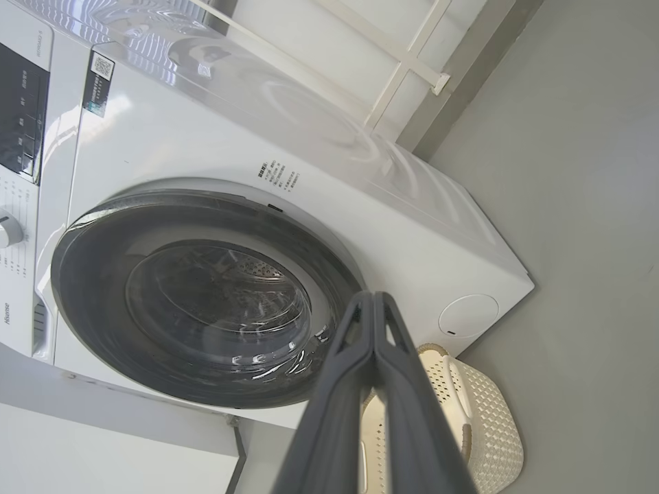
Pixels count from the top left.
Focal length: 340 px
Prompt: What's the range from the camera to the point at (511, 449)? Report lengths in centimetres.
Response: 41.6 centimetres

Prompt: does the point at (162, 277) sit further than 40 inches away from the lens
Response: no

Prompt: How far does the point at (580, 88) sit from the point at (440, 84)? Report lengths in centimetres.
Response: 52.3 centimetres

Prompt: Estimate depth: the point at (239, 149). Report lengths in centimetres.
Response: 40.8 centimetres

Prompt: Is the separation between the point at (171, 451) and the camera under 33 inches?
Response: no

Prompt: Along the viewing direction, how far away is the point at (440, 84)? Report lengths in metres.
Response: 1.089 metres

